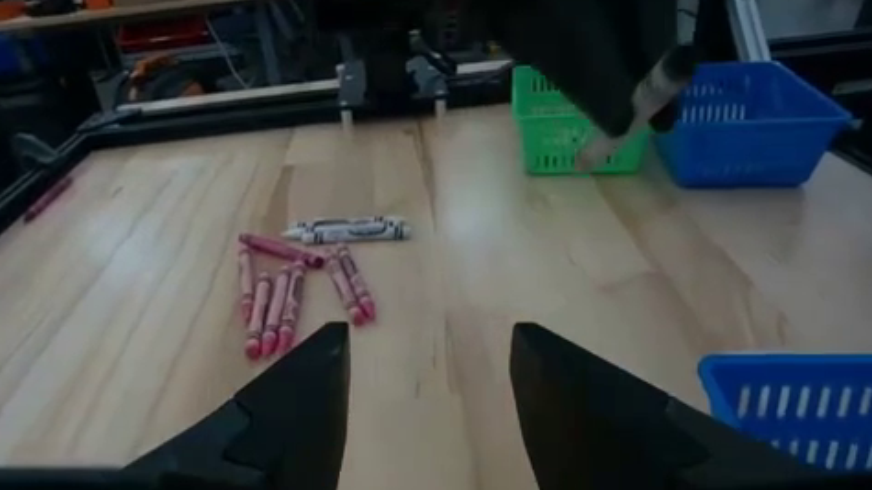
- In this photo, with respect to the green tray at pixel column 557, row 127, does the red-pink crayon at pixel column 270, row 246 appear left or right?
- left
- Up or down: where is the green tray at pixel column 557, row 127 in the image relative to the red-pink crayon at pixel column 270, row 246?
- up
